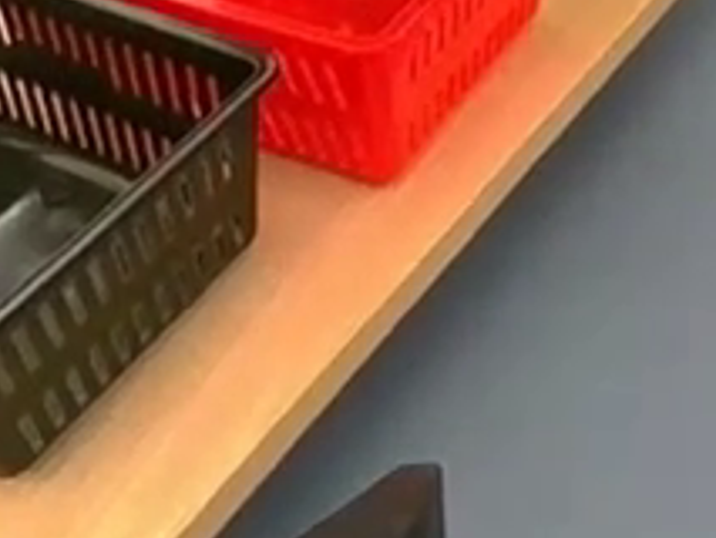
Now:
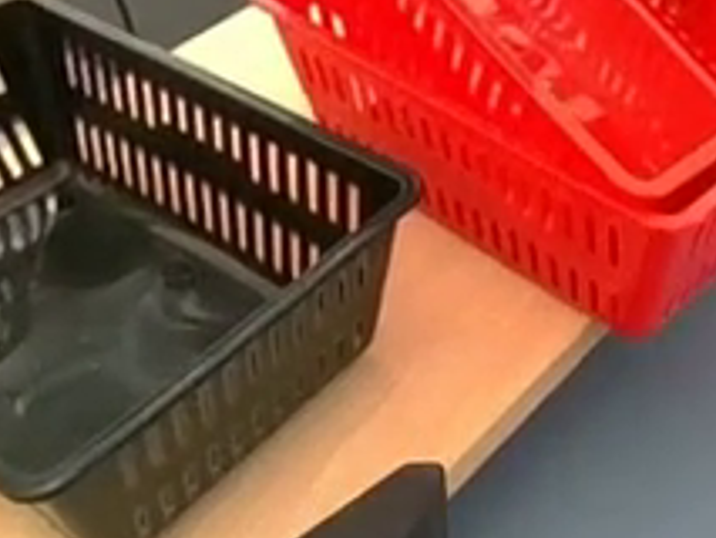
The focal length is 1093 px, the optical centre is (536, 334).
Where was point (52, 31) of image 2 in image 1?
out of view
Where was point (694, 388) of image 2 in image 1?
[596, 258]
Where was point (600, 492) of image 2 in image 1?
[508, 367]
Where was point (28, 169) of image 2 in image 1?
out of view
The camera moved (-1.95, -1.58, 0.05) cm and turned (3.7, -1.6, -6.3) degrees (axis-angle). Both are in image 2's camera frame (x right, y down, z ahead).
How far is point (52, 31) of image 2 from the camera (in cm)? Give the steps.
In image 1: out of view, so can't triangulate
Depth by eye ≈ 30.6 cm
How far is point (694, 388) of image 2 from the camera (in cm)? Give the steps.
In image 1: (596, 258)
Lens distortion: small
With the camera's turn undone = (596, 258) rotated by (-3.7, 1.6, 6.3) degrees = (631, 337)
Shift in x = 631 − 694 = -63 px
Pixels from centre = 631 − 536 = 95 px
Depth = (focal length × move right − pixels from centre × move ahead) / shift = (1093 × (-1.95) − 95 × 0.05) / (-63) = (-2131.35 − 4.75) / (-63) = -2136.1 / (-63) = 33.9 cm
